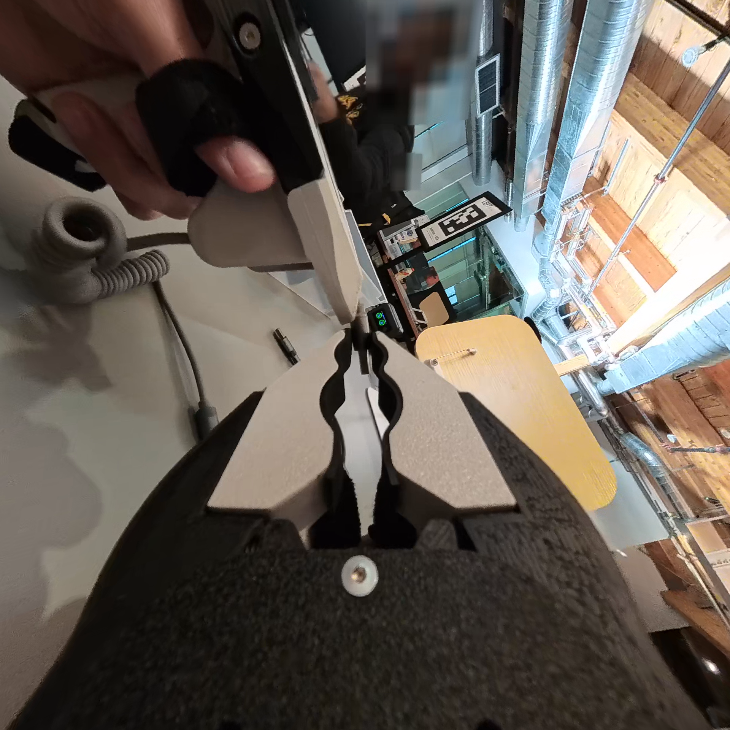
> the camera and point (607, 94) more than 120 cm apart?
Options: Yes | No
Yes
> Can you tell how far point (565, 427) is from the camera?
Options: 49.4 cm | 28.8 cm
49.4 cm
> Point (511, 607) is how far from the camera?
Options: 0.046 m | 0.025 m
0.046 m
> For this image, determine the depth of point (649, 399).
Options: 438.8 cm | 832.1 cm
438.8 cm
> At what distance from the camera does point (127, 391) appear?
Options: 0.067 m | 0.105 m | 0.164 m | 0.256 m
0.164 m
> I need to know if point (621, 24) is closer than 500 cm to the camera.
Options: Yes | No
Yes
